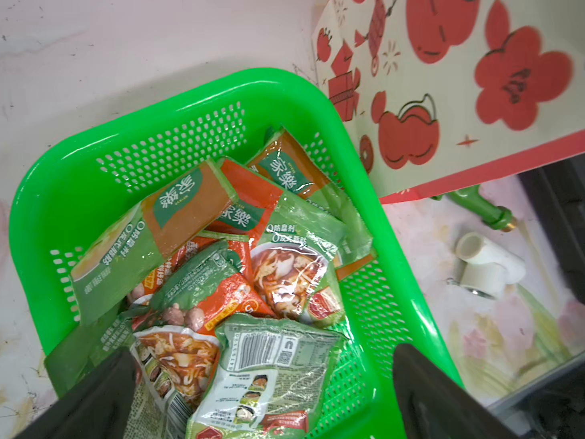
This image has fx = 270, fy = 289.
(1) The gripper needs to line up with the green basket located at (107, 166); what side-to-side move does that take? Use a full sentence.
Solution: Measured left/right from the fingertips, the green basket located at (107, 166) sits 13.3 cm left.
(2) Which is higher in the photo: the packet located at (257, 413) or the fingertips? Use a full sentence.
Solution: In the photo, the fingertips appear higher than the packet located at (257, 413).
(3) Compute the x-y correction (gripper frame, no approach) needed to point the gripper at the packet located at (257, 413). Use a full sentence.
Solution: It's 0.6 cm left and 17.5 cm down in the gripper's frame.
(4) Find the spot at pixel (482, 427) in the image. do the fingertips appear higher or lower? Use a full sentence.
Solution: In the image, the fingertips appear higher than the spot at pixel (482, 427).
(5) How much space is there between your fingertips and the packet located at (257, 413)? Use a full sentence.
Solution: From the fingertips, the distance to the packet located at (257, 413) comes to 19.0 cm.
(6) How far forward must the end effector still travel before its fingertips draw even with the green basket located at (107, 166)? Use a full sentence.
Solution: The gripper's remaining advance to be level with the green basket located at (107, 166) is 15.7 cm.
